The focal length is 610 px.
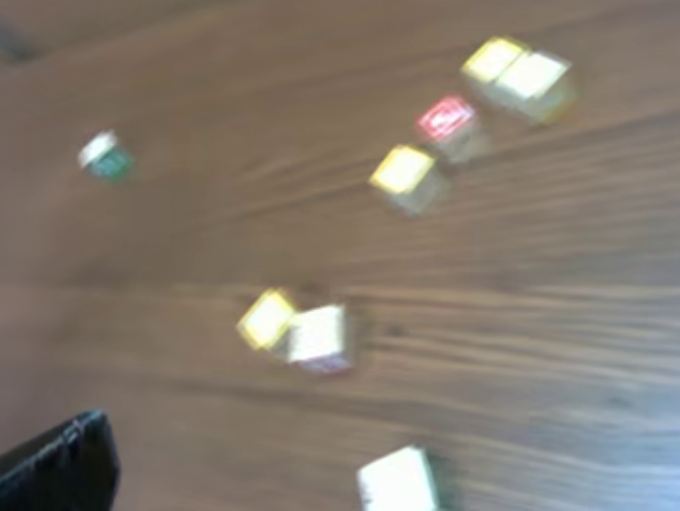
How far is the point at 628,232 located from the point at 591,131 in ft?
0.254

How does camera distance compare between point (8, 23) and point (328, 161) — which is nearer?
point (328, 161)

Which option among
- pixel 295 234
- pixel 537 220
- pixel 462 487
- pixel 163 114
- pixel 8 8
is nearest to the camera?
pixel 462 487

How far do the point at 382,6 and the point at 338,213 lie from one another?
22.2cm

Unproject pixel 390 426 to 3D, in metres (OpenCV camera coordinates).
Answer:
(0.030, 0.097, 0.348)

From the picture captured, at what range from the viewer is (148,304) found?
1.682 ft

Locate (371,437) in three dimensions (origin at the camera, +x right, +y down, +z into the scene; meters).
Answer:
(0.019, 0.103, 0.351)

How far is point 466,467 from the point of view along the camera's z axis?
31.4cm

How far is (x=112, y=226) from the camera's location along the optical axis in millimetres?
596

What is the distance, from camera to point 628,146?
345mm

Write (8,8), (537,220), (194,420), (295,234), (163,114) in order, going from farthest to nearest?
(8,8), (163,114), (295,234), (194,420), (537,220)

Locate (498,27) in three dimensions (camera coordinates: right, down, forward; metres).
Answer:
(0.123, -0.177, 0.450)

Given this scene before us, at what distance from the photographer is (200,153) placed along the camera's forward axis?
0.579 m

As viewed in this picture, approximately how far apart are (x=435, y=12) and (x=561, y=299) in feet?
0.954

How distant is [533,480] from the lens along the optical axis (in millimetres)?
293

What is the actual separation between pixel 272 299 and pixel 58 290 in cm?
29.1

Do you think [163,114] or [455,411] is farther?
[163,114]

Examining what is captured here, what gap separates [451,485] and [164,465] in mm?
206

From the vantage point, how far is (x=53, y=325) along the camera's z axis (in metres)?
0.569

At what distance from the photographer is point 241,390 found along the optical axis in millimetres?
418

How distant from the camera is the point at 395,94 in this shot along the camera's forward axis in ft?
1.557

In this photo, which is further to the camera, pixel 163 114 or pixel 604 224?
pixel 163 114

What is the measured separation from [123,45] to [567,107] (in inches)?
24.01
